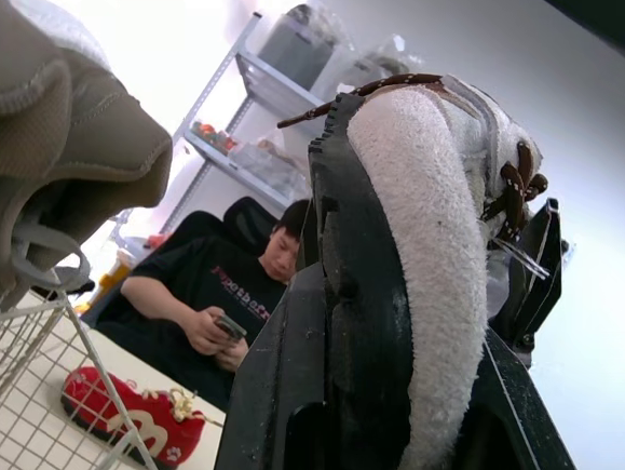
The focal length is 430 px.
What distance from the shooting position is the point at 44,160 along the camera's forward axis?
12.3 cm

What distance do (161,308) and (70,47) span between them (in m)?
0.95

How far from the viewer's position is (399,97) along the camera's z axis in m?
0.08

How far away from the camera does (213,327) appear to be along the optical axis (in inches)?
38.41

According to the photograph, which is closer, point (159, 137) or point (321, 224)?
point (321, 224)

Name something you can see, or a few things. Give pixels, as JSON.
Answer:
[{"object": "seated person", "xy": [220, 291]}]

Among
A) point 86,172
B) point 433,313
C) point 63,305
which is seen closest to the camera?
point 433,313

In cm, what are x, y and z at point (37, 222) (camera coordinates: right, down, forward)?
(-11.3, -0.5, 17.7)

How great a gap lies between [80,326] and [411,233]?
239 mm

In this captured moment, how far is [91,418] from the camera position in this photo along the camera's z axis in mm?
447

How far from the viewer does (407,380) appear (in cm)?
5.7

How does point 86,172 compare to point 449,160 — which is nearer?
point 449,160

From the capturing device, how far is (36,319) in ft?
0.81

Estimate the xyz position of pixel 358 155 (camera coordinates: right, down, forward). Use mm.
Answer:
(9, -15, 78)

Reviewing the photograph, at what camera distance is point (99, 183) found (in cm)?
18.9

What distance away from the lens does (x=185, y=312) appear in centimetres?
103.2

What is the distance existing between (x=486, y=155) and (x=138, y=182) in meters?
0.15
